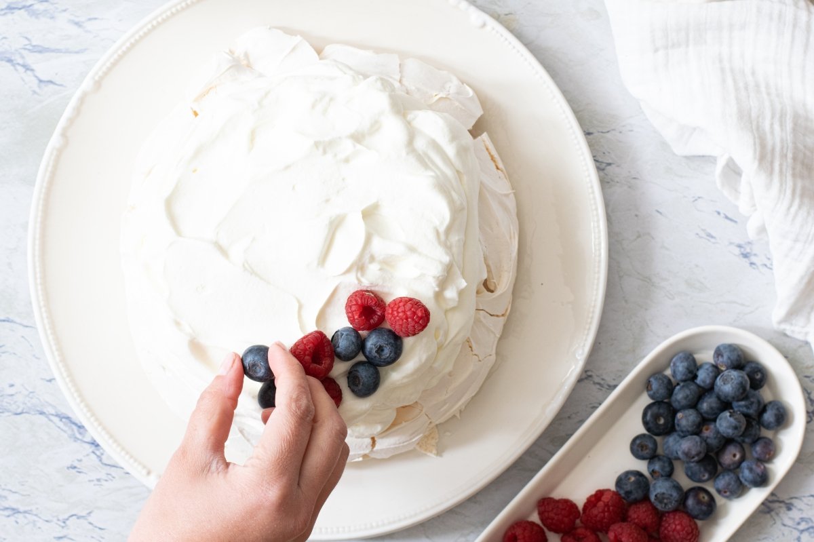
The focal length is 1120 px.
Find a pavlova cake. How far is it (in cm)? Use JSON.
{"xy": [320, 229], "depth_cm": 55.7}
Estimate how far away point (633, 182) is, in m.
0.69
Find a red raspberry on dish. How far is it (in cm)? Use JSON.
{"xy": [314, 354], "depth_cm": 53.9}
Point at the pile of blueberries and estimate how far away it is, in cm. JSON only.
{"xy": [704, 431], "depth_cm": 67.6}
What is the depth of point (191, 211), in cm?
56.6
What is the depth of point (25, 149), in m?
0.69
